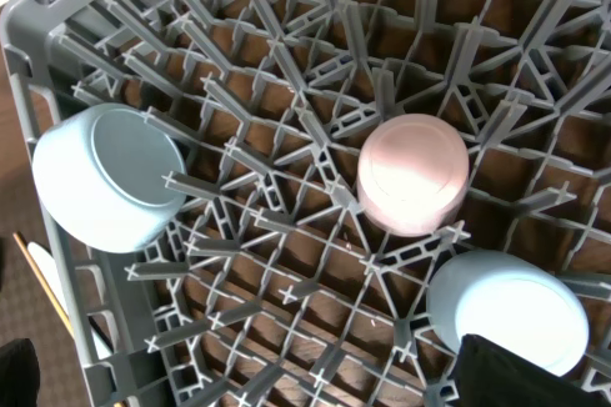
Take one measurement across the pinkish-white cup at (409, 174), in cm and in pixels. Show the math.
True size ≈ 5.7 cm
Edge pixels: (357, 174), (467, 174)
Size in the image = 467 - 357 = 110 px
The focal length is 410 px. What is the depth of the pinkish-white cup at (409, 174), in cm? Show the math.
Depth = focal length × true size / size in the image = 410 × 5.7 / 110 = 21.2 cm
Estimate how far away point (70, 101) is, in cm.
39.6
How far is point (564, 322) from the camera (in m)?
0.190
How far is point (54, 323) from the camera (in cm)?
42.5
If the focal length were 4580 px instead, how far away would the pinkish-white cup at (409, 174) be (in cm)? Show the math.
Depth = focal length × true size / size in the image = 4580 × 5.7 / 110 = 237.3 cm
